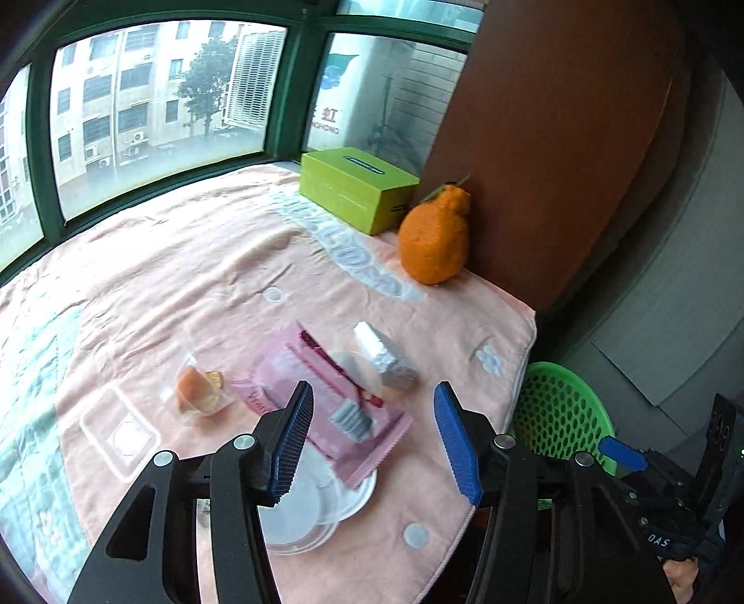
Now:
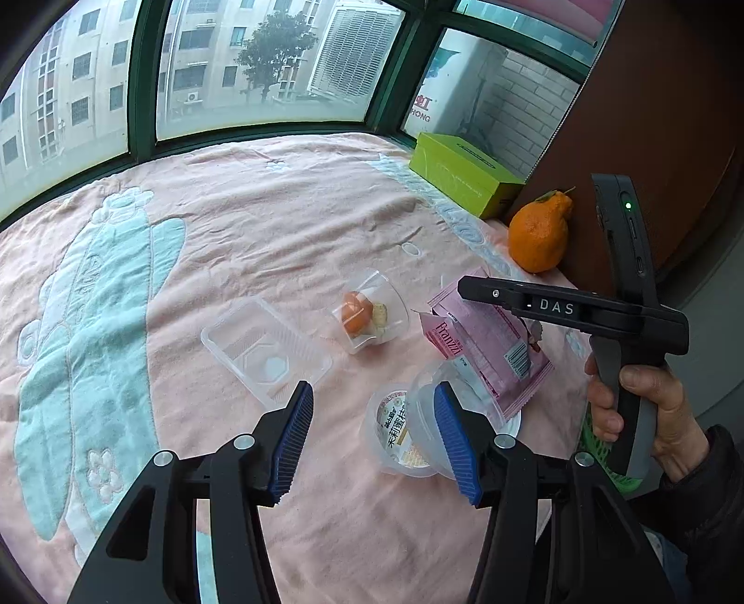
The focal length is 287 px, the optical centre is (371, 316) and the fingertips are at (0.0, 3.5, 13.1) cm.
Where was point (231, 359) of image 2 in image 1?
[103, 440]
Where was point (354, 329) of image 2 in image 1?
[181, 405]
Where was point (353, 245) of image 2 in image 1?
[208, 306]
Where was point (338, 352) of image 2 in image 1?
[183, 424]
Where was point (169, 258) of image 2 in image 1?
[69, 347]
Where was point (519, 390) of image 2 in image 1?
[364, 451]
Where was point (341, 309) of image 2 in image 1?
[177, 385]
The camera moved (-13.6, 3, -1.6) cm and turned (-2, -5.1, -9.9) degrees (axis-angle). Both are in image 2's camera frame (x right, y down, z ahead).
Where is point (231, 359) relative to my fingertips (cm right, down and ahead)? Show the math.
Match in image 1: (103, 440)
Lens distortion: too large to triangulate
Depth by eye: about 20.3 cm
Right of the camera: about -10.9 cm
Down from the camera: about 3.4 cm
Offset = (right, down, depth) - fingertips = (-10.9, 3.4, 20.3) - (0.0, 3.5, 13.1) = (-10.9, -0.1, 7.2) cm
Between the fingers? no
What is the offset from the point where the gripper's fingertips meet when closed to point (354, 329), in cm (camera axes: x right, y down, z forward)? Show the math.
Match in image 1: (181, 405)
Lens distortion: too large to triangulate
Depth by eye: about 22.4 cm
Right of the camera = (x - centre x) * depth / focal length = (354 - 371) * 22.4 / 287 = -1.3 cm
Down from the camera = (y - centre y) * depth / focal length = (329 - 316) * 22.4 / 287 = 1.0 cm
Offset = (right, down, depth) - fingertips = (-1.3, 1.0, 22.4) - (0.0, 3.5, 13.1) = (-1.3, -2.5, 9.3) cm
Between the fingers? no
